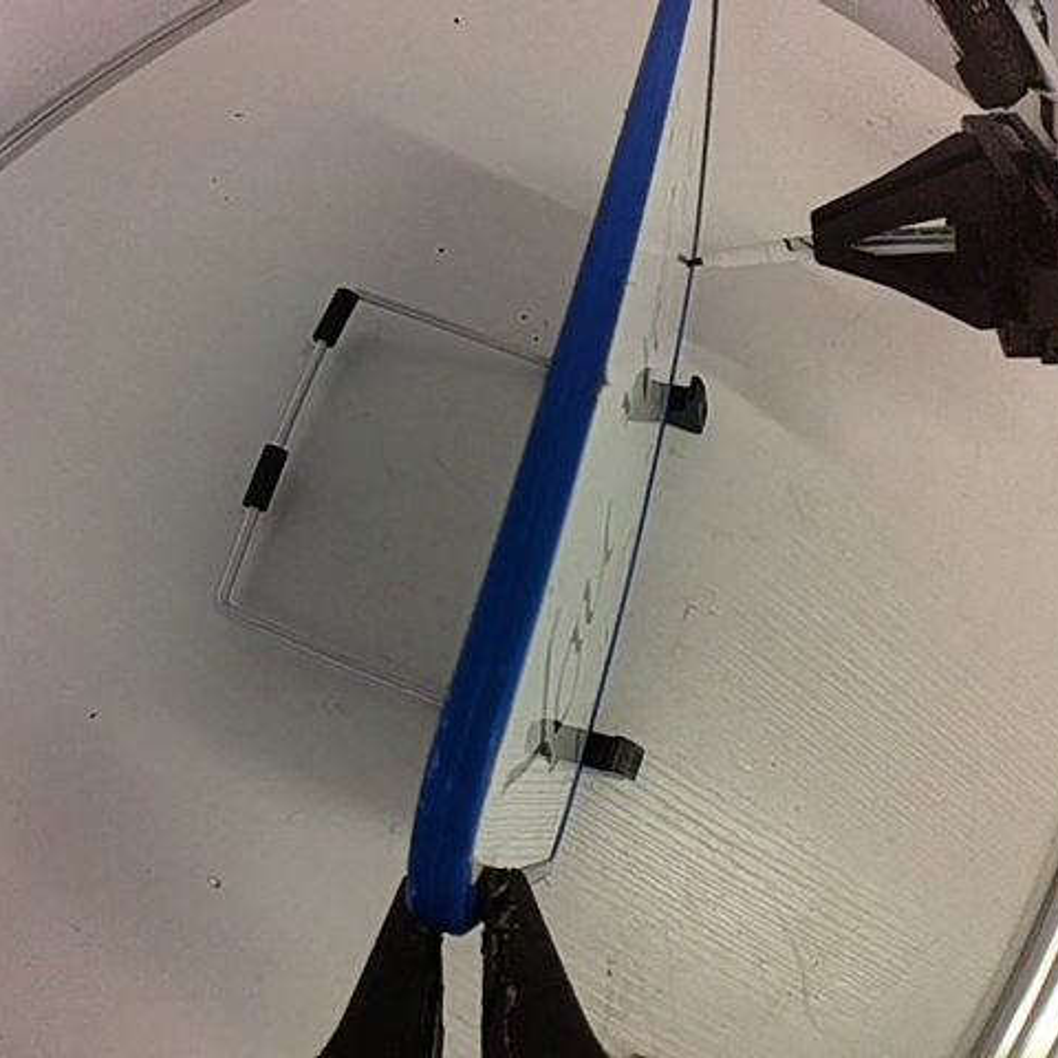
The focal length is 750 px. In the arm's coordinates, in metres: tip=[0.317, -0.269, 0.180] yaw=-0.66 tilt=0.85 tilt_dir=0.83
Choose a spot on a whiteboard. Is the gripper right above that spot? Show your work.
Whiteboard: pixel (613, 329)
Going straight down, the gripper lands at: (430, 845)
Offset right in the picture: about 0.013 m
Offset up in the picture: about 0.062 m
Picture right, in the arm's axes = (cos(yaw), sin(yaw)) = (cos(-0.66), sin(-0.66)) = (0.790, -0.613)
Picture up, in the arm's axes = (-sin(yaw), cos(yaw)) = (0.613, 0.790)
Move = offset right * picture right + offset up * picture up = 0.013 * (0.790, -0.613) + 0.062 * (0.613, 0.790) = (0.048, 0.041) m
New position = tip + move = (0.317, -0.269) + (0.048, 0.041) = (0.365, -0.228) m
Distance to move = sqrt(0.048^2 + 0.041^2) = 0.063 m
Lined up (within 0.02 m)? 0.063 >= 0.02, so no
